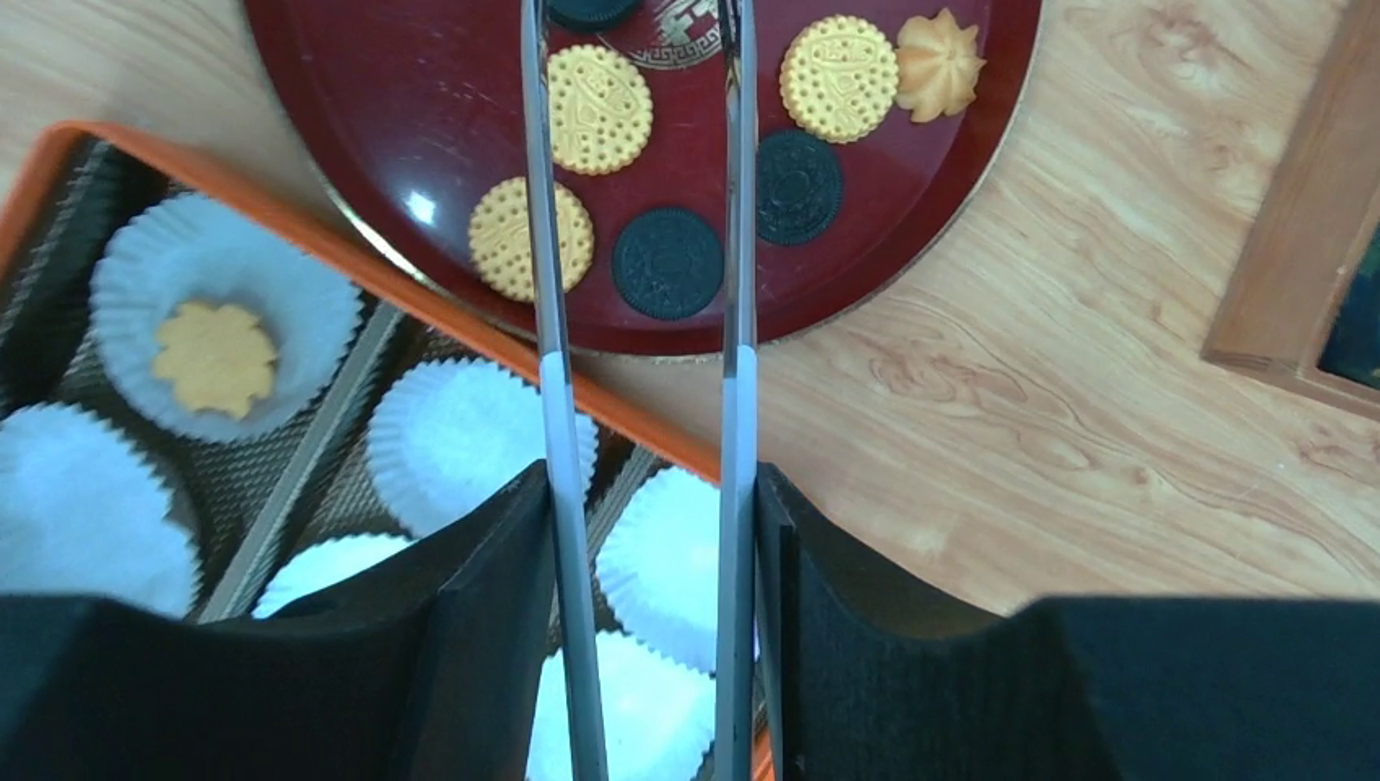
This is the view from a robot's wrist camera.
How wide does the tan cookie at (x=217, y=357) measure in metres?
0.039 metres
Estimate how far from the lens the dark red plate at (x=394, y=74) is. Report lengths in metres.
0.265 metres
